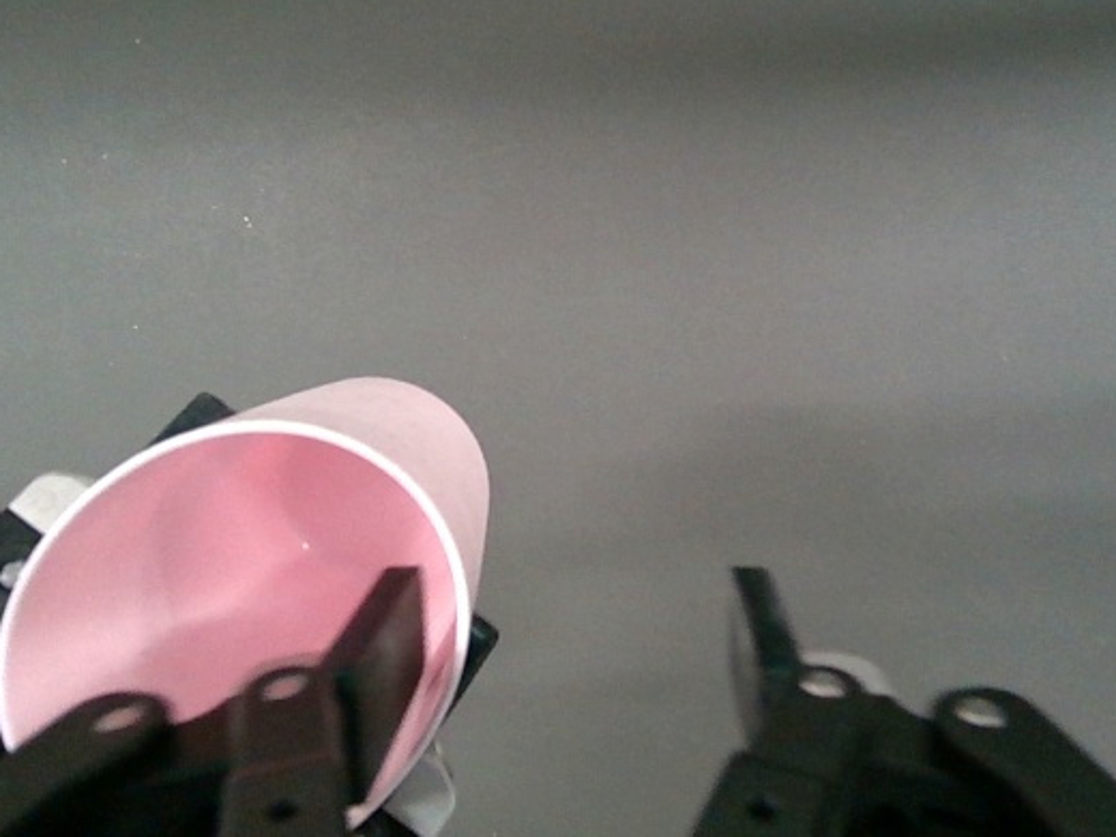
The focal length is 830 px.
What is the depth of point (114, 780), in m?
0.098
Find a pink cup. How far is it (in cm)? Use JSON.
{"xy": [213, 563], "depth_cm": 19.5}
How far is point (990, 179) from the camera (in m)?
0.415
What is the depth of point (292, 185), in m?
0.430
